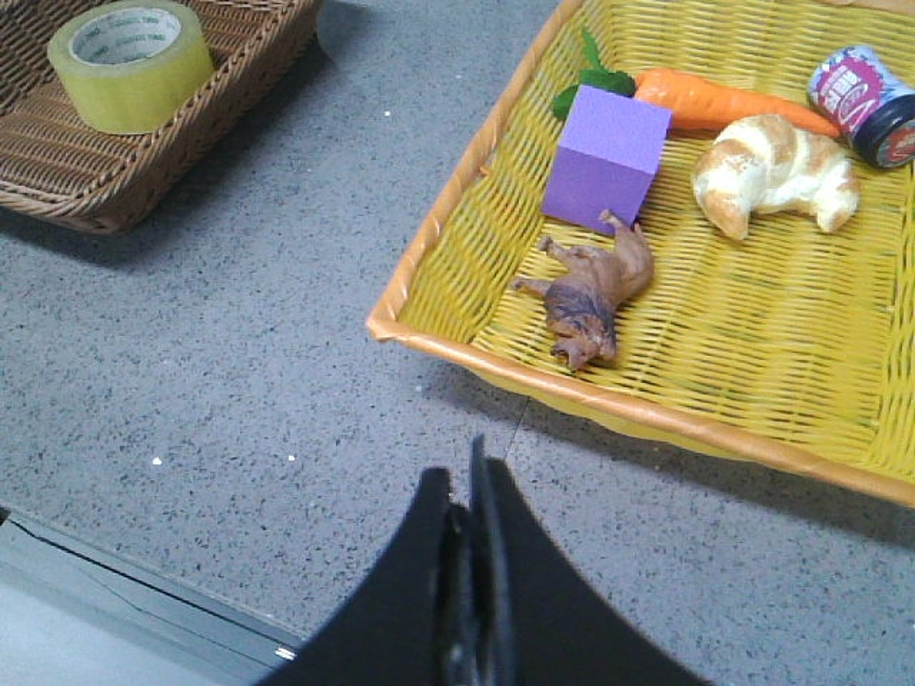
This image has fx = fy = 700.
1. Is the purple block at column 611, row 142 narrow enough to fit between gripper fingers opened all the way to 0.08 m?
Yes.
2. Which horizontal direction in the frame leads the jar at column 859, row 93 to the tape at column 103, row 43?
left
3. If the robot picked up the croissant at column 767, row 165, would it need to carry it left or right to reach the tape at column 103, row 43?
left
4. Which way does the croissant at column 767, row 165 have to go in the picture to reach the tape at column 103, row 43? Up or down?
up
5. Tell me the move, in the camera's own directions (left/right, up/down, forward/back), that brings the croissant at column 767, row 165 to where the carrot at column 704, row 103 is. I need it in m. Use signs: + is right and up and forward.
(-0.021, +0.053, +0.048)
6. Using the wrist camera's axes, express the position of the purple block at column 611, row 142 relative to the tape at column 103, row 43 as left/right, up/down and forward/back distances. I need it in m. Positive means right and up and forward.
(+0.363, -0.109, -0.130)
